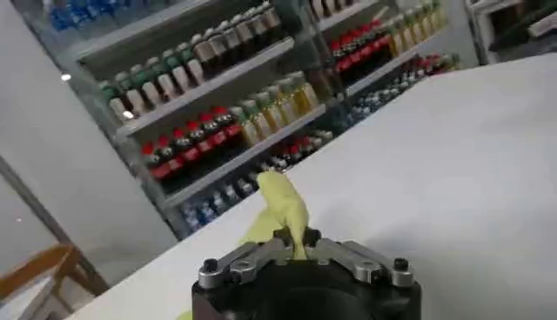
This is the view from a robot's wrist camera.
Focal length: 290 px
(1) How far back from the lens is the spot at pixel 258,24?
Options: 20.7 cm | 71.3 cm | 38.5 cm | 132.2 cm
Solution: 132.2 cm
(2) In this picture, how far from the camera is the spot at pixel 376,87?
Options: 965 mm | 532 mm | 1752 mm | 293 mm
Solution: 1752 mm
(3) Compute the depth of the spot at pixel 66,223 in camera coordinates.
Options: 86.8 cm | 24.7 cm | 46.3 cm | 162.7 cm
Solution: 162.7 cm
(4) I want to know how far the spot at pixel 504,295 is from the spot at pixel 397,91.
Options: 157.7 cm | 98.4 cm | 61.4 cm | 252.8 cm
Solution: 157.7 cm
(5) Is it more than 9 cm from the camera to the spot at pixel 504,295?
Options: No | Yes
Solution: Yes
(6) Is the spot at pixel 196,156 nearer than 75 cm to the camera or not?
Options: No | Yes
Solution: No
